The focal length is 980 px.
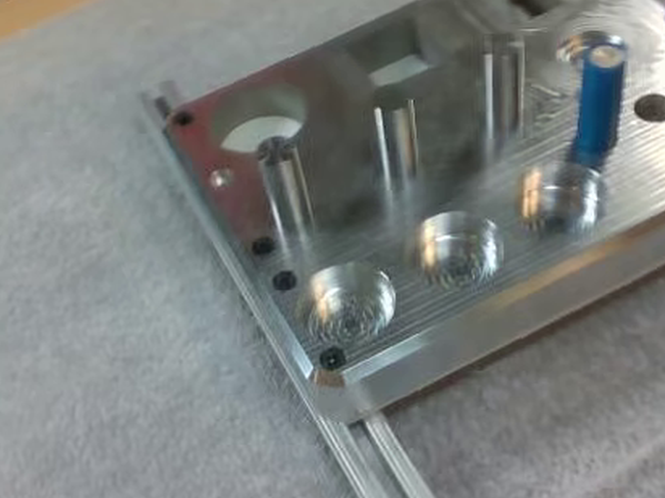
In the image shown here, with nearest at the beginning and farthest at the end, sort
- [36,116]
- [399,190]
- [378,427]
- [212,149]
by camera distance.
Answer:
[378,427], [399,190], [212,149], [36,116]

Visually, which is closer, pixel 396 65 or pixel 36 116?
pixel 396 65

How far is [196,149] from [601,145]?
0.594ft

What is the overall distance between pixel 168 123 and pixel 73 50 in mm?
166

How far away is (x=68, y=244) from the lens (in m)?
0.505

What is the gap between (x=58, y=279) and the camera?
1.611 feet

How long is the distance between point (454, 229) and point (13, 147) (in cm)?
27.7

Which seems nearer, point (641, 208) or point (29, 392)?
point (641, 208)

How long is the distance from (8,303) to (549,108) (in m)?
0.275

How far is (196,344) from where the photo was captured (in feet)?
1.494

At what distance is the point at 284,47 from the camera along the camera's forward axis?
22.74 inches

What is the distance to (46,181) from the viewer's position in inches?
21.08

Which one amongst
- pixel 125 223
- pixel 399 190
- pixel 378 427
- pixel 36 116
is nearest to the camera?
pixel 378 427

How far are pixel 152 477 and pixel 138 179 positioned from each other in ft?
0.582

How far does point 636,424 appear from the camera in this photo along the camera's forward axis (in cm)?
40.0

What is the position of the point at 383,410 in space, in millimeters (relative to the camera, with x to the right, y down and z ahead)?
(22, 69, 418)

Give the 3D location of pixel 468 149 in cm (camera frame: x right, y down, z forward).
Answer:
(6.0, -4.4, 43.4)

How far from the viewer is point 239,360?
1.464 feet

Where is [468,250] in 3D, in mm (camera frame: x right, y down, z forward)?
(56, 1, 402)

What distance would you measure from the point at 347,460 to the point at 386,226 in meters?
0.099

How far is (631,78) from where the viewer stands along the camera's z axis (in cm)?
44.6

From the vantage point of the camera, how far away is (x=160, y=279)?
0.482 m

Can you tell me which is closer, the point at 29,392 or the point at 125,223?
the point at 29,392
